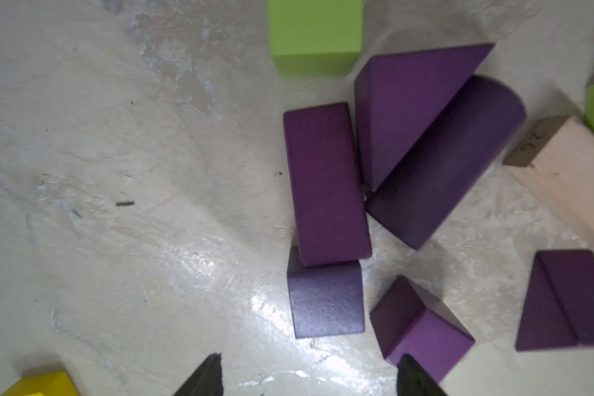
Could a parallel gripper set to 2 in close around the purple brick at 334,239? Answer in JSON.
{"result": true}
